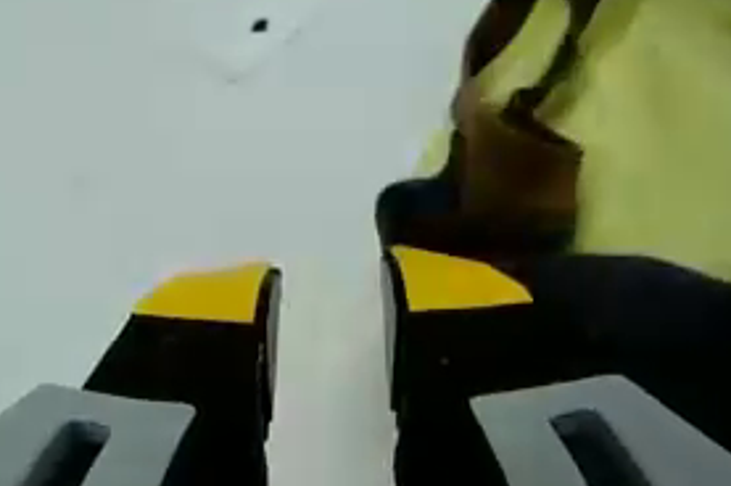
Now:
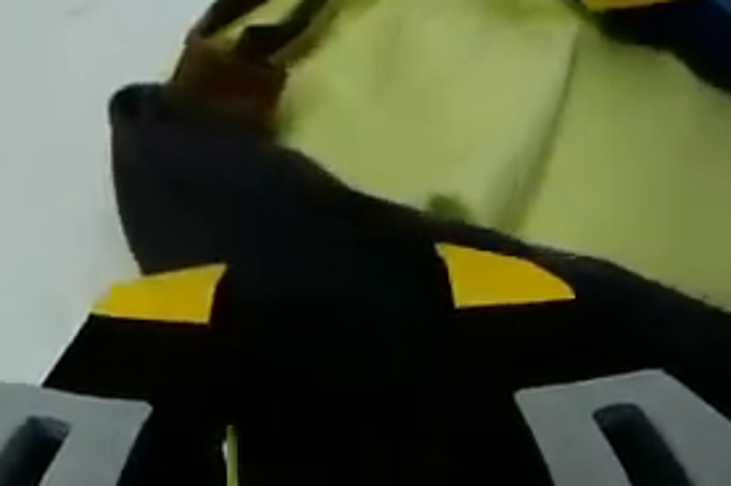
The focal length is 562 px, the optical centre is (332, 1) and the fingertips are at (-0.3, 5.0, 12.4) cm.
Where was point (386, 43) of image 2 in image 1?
[651, 89]
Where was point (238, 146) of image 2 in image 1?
[578, 261]
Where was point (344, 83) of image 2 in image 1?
[617, 140]
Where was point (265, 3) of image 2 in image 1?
[503, 55]
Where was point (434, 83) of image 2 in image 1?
[725, 131]
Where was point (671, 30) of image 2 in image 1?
out of view
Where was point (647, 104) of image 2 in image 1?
out of view
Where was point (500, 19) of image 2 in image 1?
out of view
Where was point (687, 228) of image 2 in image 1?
out of view
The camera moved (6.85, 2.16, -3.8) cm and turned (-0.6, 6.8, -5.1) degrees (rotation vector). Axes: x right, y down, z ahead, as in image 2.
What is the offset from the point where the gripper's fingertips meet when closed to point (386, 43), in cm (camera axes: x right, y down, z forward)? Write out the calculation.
Same point in image 1: (651, 89)
Lens distortion: too large to triangulate
Depth ~ 23.3 cm
Right of the camera = (x - centre x) * depth / focal length = (386 - 332) * 23.3 / 562 = 2.2 cm
Down from the camera = (y - centre y) * depth / focal length = (43 - 1) * 23.3 / 562 = 1.7 cm
Offset = (right, down, depth) - fingertips = (2.2, 1.7, 23.3) - (-0.3, 5.0, 12.4) = (2.5, -3.3, 10.9) cm
Would closing now pinch that exact spot? no
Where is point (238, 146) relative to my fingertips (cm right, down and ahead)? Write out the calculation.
Same point in image 1: (578, 261)
Lens distortion: too large to triangulate
Depth ~ 15.4 cm
Right of the camera ~ -2.7 cm
Down from the camera ~ 4.1 cm
Offset = (right, down, depth) - fingertips = (-2.7, 4.1, 15.4) - (-0.3, 5.0, 12.4) = (-2.4, -0.9, 3.0) cm
Would closing now pinch that exact spot? no
